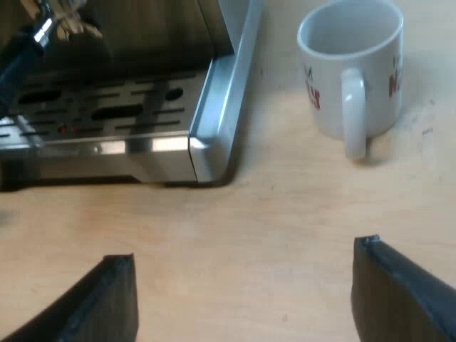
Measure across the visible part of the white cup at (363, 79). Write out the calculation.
Physical size ≈ 7.7 cm
Edges: (305, 79), (401, 79)
Size in the image = 401 - 305 = 96 px
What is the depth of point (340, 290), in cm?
31.2
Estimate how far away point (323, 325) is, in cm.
30.0
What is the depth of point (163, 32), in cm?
43.1
